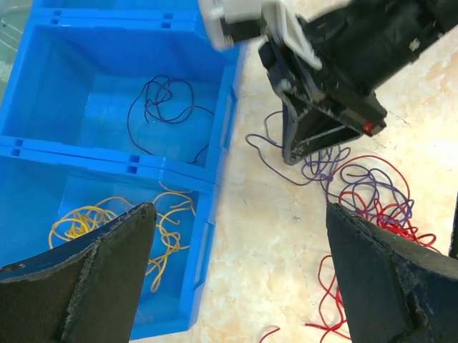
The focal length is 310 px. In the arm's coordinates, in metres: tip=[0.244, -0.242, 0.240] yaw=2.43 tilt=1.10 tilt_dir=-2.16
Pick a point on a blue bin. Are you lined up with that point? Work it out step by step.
Blue bin: pixel (90, 60)
Where the gripper would land if lowered vertically: (284, 229)
Error right in the picture ~ -0.246 m
Error up in the picture ~ 0.222 m
Picture right, in the arm's axes = (cos(yaw), sin(yaw)) = (cos(2.43), sin(2.43)) = (-0.757, 0.653)
Picture up, in the arm's axes = (-sin(yaw), cos(yaw)) = (-0.653, -0.757)
Move = error right * picture right + error up * picture up = -0.246 * (-0.757, 0.653) + 0.222 * (-0.653, -0.757) = (0.041, -0.329) m
Target = tip + move = (0.244, -0.242) + (0.041, -0.329) = (0.285, -0.571) m
Length of the move = sqrt(0.041**2 + (-0.329)**2) = 0.332 m
Lined up (within 0.02 m)? 0.332 >= 0.02, so no
